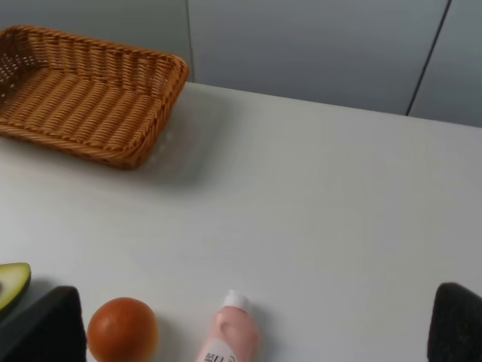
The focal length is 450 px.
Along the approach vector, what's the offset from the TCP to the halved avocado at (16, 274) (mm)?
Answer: 288 mm
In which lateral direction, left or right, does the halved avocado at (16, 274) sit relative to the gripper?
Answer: left
